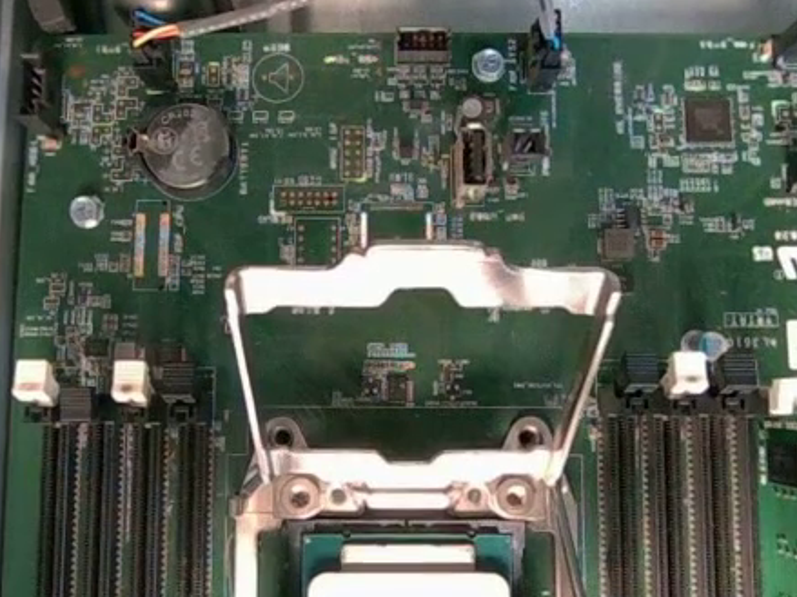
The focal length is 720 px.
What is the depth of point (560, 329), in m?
0.17
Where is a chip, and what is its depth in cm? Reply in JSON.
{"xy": [705, 111], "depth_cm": 16.9}
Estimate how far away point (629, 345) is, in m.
0.16
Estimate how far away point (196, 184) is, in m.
0.16
